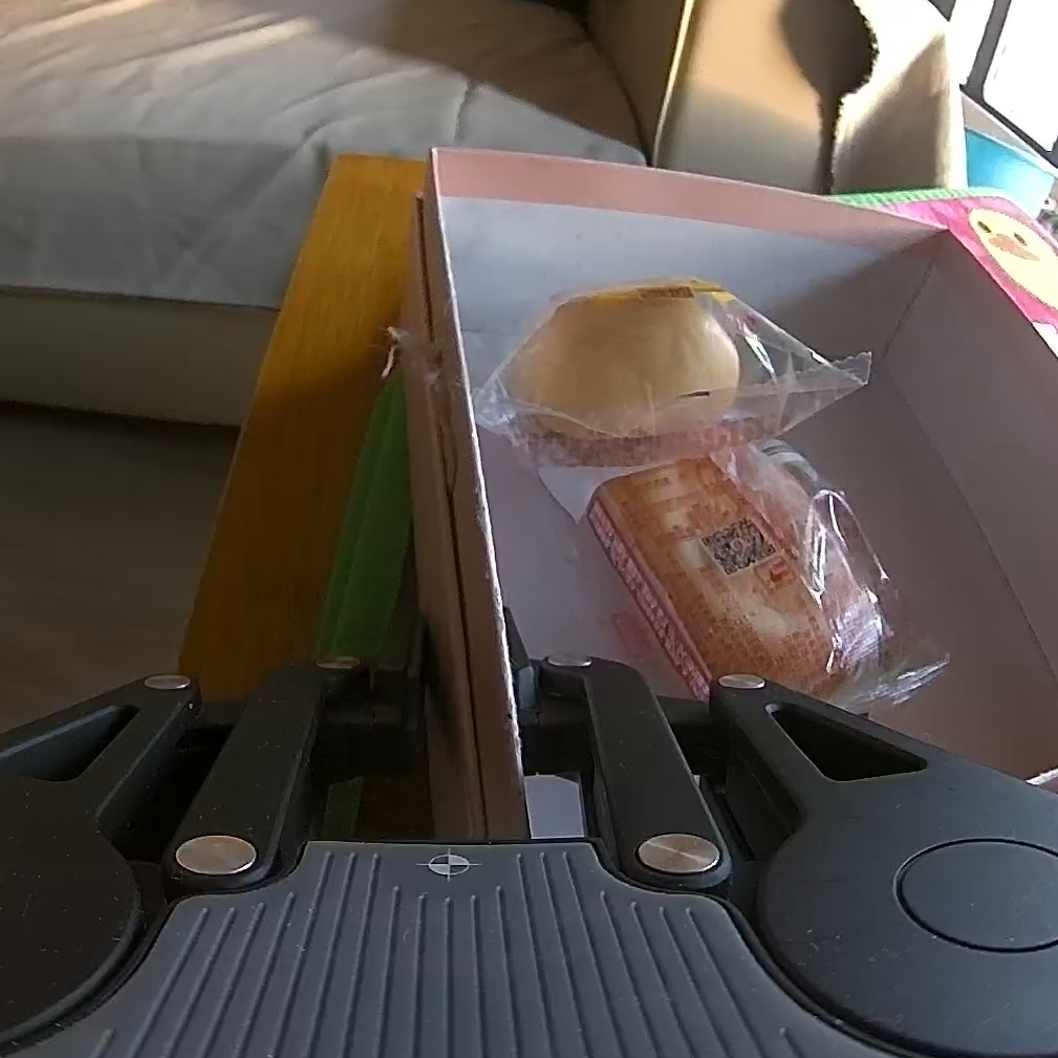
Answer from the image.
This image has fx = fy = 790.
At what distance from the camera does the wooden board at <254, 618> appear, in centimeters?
19.1 cm
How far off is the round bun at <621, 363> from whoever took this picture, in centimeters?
18.9 cm
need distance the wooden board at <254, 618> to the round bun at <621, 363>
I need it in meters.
0.111 m
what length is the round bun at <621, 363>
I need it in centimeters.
6.0 cm
